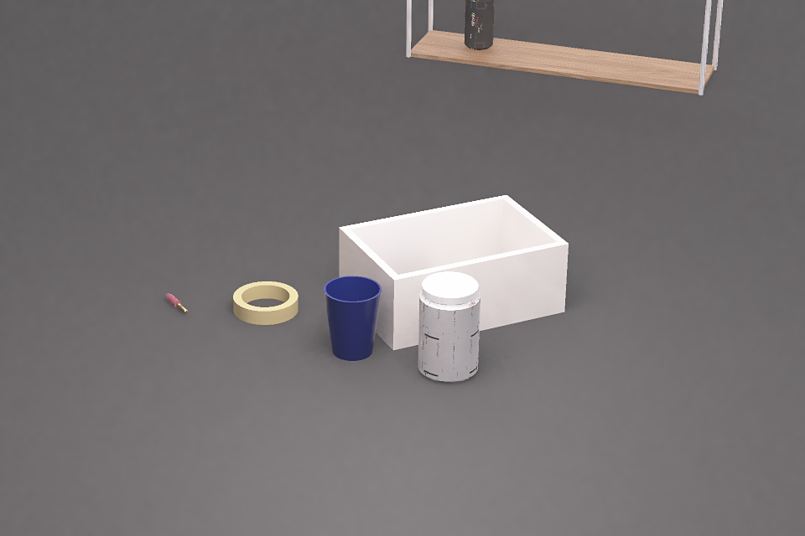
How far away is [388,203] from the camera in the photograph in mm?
3379

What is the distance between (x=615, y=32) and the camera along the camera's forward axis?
165.22 inches

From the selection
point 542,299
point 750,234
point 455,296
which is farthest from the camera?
point 750,234

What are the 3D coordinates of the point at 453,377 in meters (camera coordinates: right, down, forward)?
(0.074, 0.160, 2.808)

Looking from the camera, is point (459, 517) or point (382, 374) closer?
point (459, 517)

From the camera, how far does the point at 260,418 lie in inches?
107.20

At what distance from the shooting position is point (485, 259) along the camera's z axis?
9.571 feet

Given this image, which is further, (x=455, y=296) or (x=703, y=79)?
(x=703, y=79)

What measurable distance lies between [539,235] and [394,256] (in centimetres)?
23.5

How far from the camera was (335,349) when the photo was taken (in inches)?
113.26

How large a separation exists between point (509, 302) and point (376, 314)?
0.759ft

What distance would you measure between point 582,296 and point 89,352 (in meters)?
0.787

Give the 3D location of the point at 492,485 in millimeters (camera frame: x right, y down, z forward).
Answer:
(121, 293, 2576)

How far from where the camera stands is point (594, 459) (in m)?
2.637

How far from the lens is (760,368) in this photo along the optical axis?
2.871 m

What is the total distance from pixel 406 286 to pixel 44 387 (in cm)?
55.3

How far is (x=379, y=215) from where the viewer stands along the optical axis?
333.5cm
